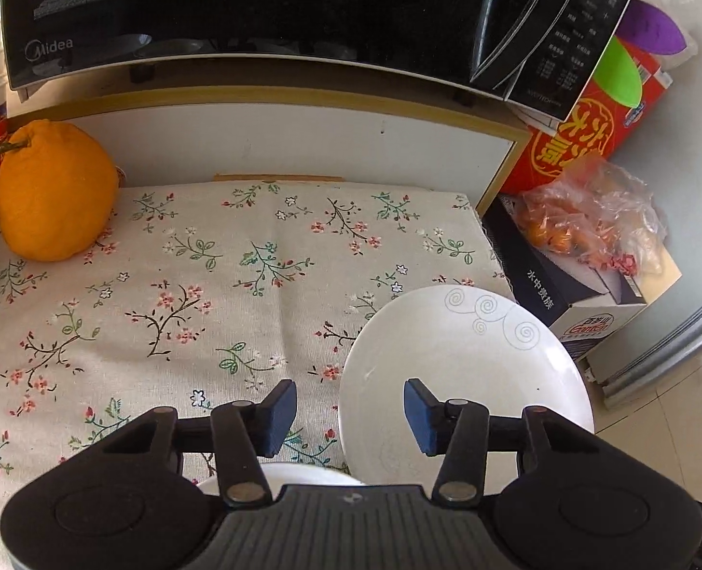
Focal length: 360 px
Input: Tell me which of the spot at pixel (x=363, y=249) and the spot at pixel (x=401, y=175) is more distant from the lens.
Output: the spot at pixel (x=401, y=175)
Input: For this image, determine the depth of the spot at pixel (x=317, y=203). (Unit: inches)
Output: 11 inches
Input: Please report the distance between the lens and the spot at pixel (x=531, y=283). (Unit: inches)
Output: 19 inches
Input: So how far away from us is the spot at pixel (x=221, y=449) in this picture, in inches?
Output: 3 inches
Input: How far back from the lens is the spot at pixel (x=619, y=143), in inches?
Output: 19 inches
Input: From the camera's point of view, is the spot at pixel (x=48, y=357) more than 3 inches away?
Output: yes
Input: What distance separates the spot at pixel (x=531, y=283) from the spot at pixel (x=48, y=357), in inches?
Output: 22 inches
